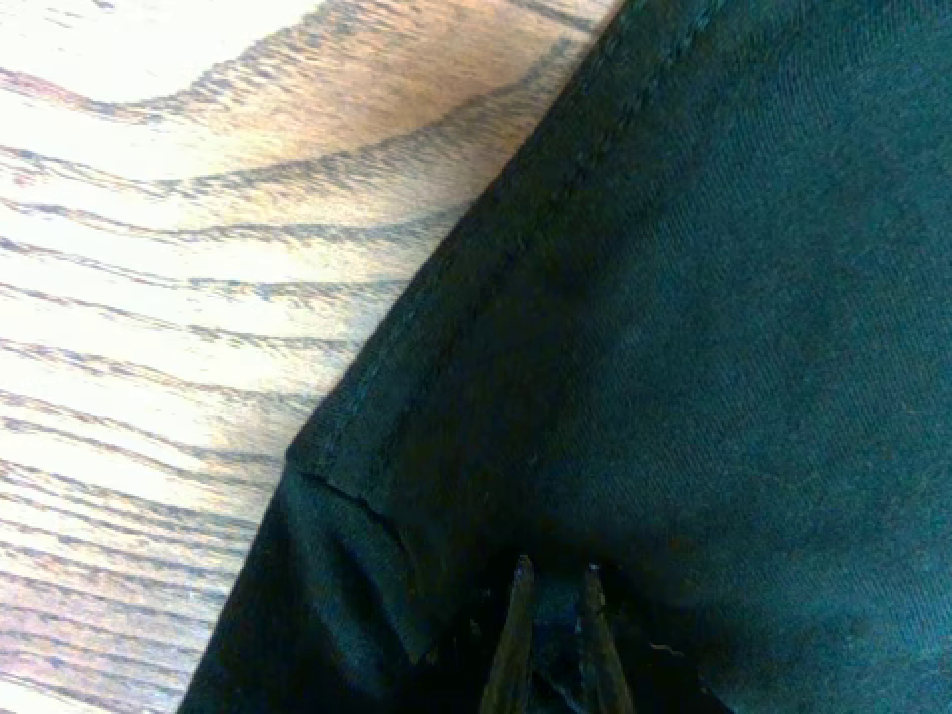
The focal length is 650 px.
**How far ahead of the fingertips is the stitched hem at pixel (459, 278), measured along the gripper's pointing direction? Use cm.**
The approach depth from the fingertips to the stitched hem at pixel (459, 278) is about 1.4 centimeters.

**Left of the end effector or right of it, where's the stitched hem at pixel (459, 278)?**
To line up with the stitched hem at pixel (459, 278), the gripper must shift left.

